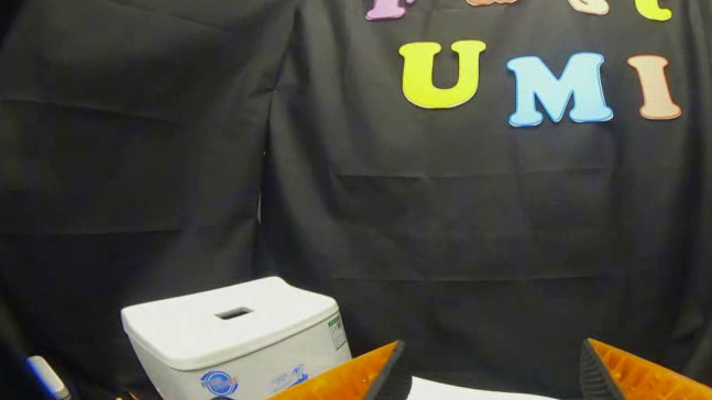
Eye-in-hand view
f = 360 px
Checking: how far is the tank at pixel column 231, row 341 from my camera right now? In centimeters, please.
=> It's about 44.8 cm away.
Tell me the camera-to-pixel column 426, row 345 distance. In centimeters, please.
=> I'd estimate 112.1 cm.
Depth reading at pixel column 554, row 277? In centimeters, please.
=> I'd estimate 97.8 cm.
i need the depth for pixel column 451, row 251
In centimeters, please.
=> That's 110.6 cm.
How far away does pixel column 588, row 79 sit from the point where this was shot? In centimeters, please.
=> That's 97.4 cm.
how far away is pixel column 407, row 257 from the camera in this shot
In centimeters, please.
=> Approximately 115.8 cm.
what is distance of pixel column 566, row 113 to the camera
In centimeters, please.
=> Maybe 99.9 cm.
